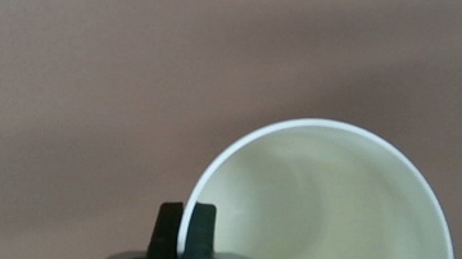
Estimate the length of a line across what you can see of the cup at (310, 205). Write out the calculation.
True span: about 7.7 cm
Endpoints: (205, 169), (451, 254)
Apparent span = sqrt((451 - 205)^2 + (254 - 169)^2) = 260 px
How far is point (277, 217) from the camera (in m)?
0.211
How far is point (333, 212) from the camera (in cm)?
19.7
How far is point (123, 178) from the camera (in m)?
0.364
